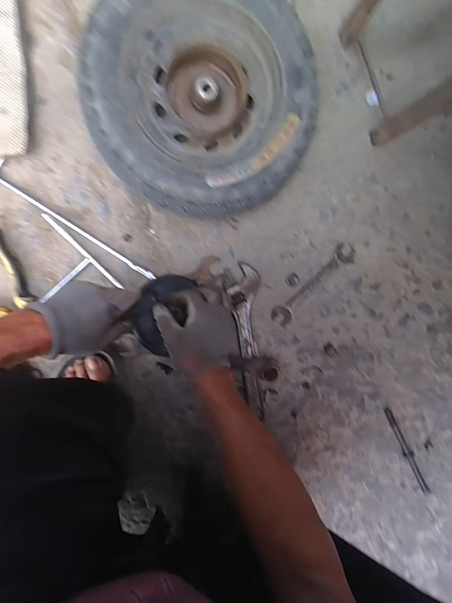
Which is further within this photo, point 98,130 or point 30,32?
point 30,32

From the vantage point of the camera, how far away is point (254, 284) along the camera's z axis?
52.8cm

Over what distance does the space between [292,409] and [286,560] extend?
284 millimetres

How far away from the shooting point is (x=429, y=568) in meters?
0.69

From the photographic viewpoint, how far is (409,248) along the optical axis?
0.59 meters

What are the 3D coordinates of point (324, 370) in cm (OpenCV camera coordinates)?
(18.7, 13.1, 58.5)

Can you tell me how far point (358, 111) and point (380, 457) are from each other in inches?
26.01

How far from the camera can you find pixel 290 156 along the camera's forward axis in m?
0.46

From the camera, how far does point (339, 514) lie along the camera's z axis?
630 mm

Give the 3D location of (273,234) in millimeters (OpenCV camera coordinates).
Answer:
(84, -117, 544)

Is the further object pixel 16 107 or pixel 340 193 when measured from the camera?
pixel 340 193

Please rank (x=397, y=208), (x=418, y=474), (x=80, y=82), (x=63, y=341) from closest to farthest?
1. (x=63, y=341)
2. (x=80, y=82)
3. (x=397, y=208)
4. (x=418, y=474)

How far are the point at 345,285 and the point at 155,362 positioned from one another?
37.4cm

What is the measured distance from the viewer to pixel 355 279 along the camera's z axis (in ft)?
1.90

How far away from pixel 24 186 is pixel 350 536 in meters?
0.89

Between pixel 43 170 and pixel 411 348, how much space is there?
72.1 cm

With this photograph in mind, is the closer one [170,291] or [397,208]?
[170,291]

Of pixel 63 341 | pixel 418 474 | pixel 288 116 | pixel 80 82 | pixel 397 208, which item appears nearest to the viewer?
pixel 63 341

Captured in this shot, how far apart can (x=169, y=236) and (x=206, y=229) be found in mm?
63

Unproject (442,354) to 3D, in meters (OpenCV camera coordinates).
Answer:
(0.438, 0.108, 0.626)

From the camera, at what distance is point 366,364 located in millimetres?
594

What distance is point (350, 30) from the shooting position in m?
0.49

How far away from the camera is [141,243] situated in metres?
0.51
